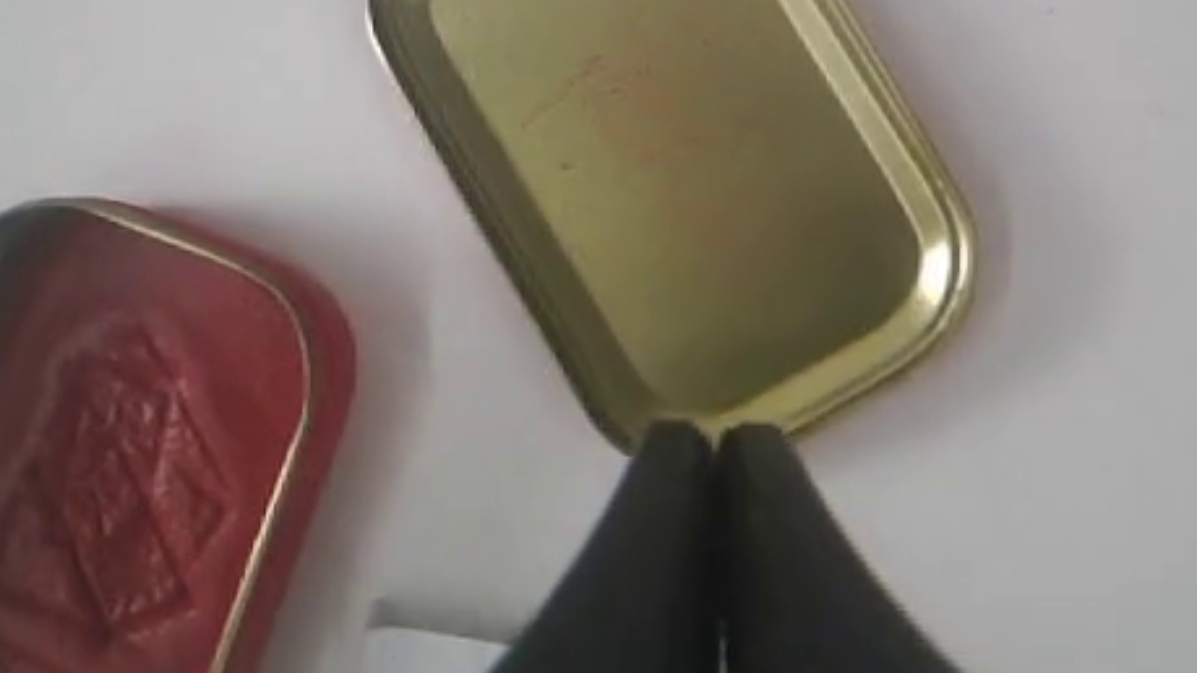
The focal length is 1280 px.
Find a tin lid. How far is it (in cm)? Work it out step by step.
Pixel: (661, 108)
Edge pixels: (484, 233), (849, 11)
Apparent size = √((849 - 484)² + (233 - 11)²) = 427 px
True size ≈ 9.0 cm
Distance = focal length · true size / apparent size = 1280 · 9.0 / 427 = 27.0 cm
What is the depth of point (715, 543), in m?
0.096
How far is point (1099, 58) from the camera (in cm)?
26.3
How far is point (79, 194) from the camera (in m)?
0.291
